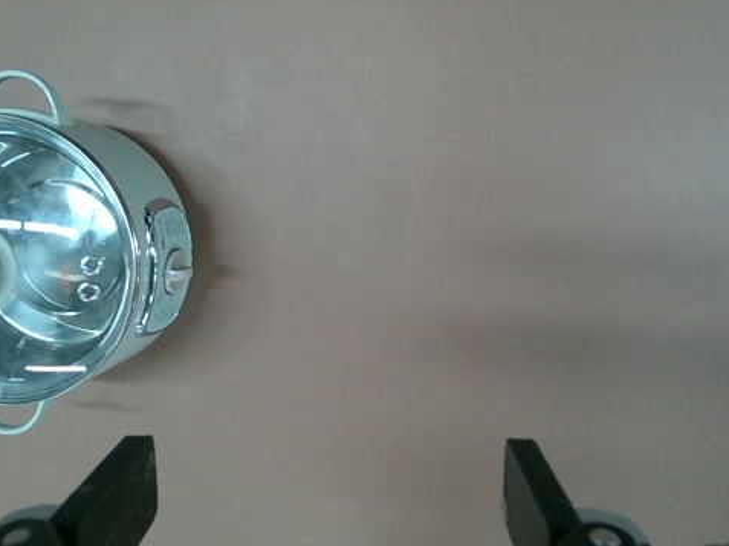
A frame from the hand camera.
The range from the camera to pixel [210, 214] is 60 centimetres.
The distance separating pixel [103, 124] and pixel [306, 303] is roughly 28 centimetres.
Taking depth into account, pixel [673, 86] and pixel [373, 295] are 35 centimetres apart.
